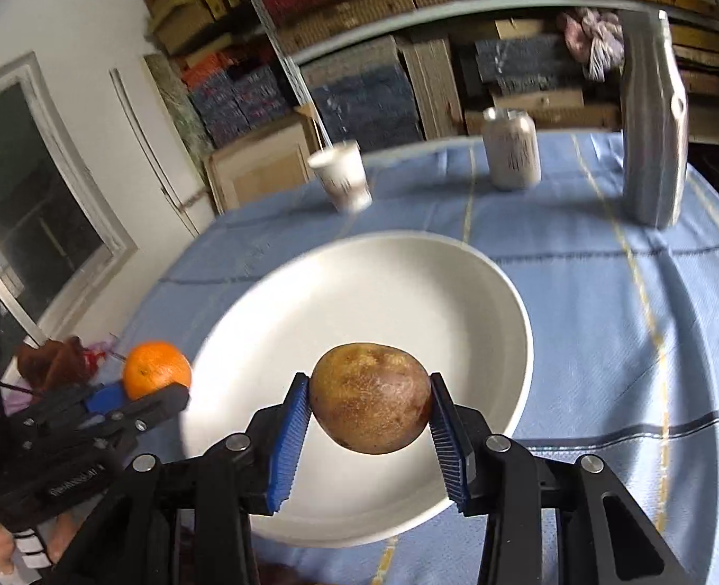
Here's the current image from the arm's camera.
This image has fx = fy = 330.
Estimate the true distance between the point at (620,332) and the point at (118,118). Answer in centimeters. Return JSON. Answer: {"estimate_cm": 170.7}
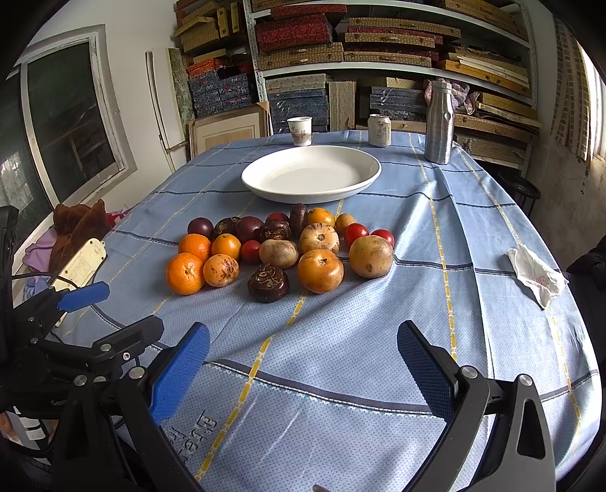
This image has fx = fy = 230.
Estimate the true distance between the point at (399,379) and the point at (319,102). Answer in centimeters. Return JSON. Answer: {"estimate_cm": 154.0}
